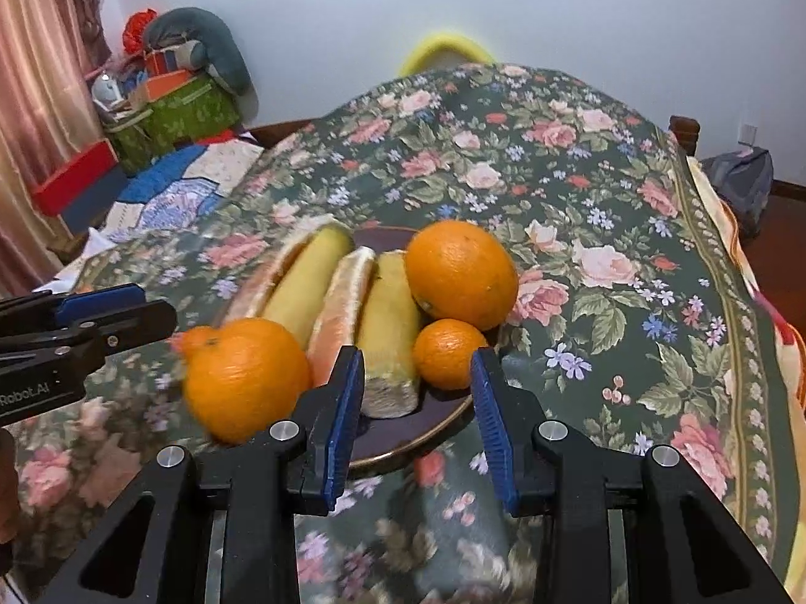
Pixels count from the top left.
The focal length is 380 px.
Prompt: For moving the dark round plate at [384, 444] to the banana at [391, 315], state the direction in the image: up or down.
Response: up

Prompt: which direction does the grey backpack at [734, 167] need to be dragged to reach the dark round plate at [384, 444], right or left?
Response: left

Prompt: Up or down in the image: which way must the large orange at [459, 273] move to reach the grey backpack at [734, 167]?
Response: up

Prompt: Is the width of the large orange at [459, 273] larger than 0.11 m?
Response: no

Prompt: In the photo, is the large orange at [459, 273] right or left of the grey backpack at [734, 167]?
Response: left

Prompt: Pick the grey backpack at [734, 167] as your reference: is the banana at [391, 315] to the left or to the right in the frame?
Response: left

